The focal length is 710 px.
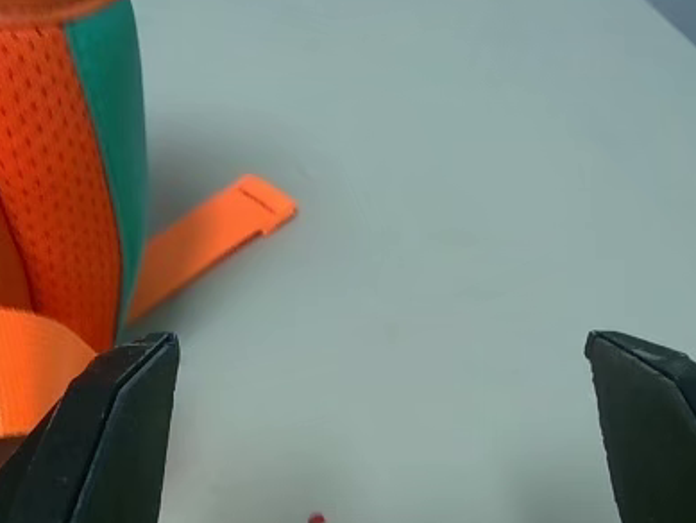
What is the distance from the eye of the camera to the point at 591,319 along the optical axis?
249mm

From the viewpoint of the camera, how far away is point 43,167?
155 millimetres

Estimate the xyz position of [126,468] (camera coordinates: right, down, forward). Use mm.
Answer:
(-29, 27, 91)

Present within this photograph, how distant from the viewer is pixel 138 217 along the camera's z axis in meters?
0.185

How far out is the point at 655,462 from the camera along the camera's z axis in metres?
0.099

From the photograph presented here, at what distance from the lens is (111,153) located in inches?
6.53

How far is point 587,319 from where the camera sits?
249 millimetres

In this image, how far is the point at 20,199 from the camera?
156 millimetres

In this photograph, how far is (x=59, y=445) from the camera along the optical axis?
83 mm

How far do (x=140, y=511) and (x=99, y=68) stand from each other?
10.0cm

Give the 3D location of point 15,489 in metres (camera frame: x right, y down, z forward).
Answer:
(-0.038, 0.026, 0.077)

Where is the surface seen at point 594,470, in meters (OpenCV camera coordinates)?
(0.072, 0.060, 0.202)

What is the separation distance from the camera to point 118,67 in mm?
160
